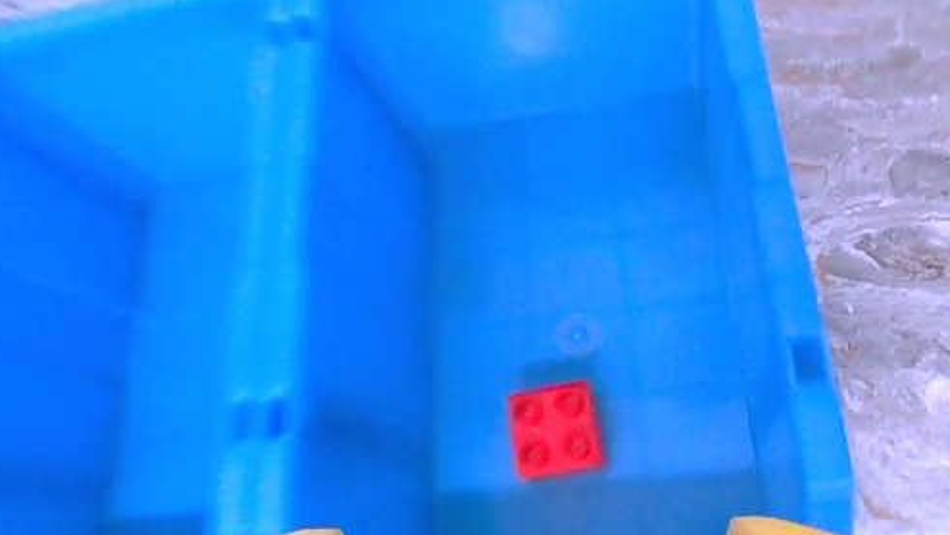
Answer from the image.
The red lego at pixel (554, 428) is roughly 32 millimeters across.
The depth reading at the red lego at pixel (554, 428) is 278 millimeters.
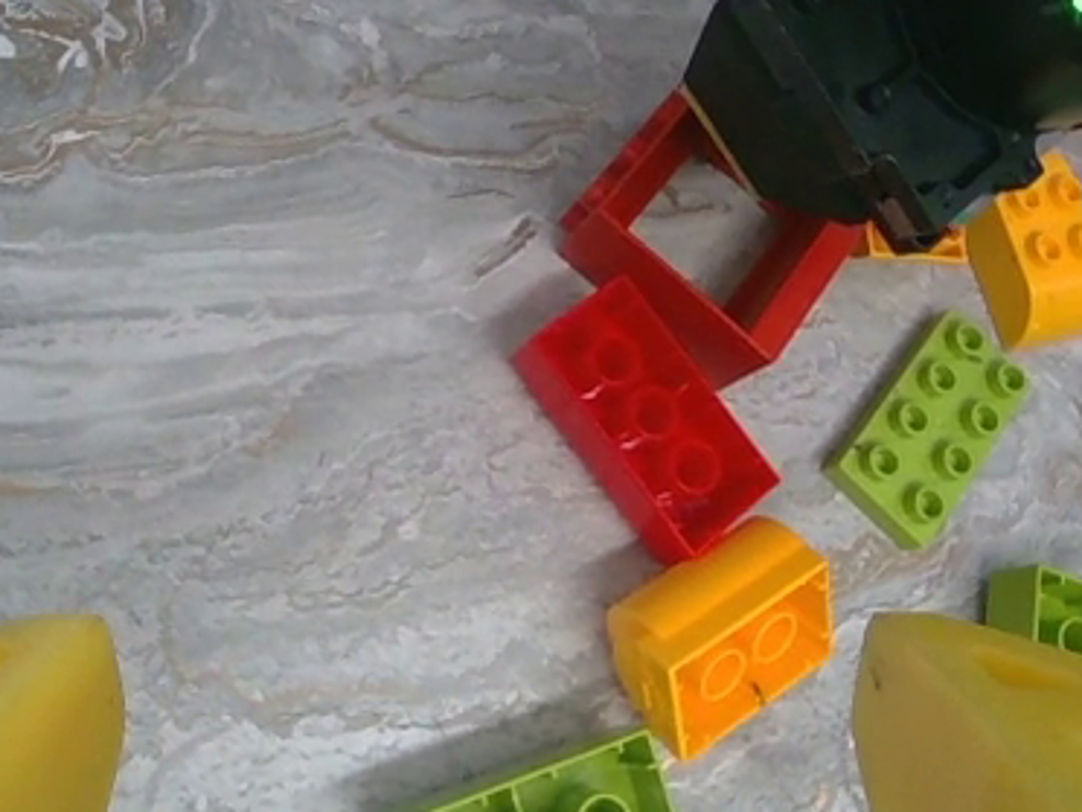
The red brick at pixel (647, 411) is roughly 36 millimeters across.
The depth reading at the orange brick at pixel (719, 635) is 248 millimeters.
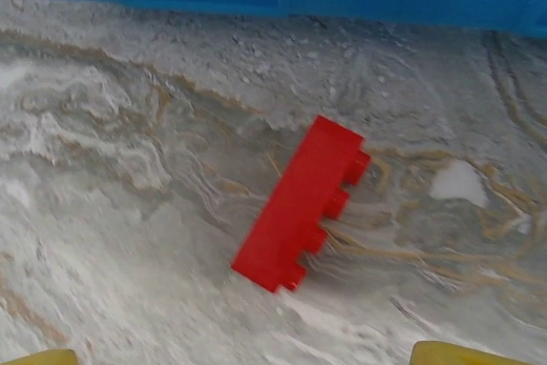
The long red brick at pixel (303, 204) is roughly 20 millimeters across.
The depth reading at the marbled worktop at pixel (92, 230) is 191 millimeters.
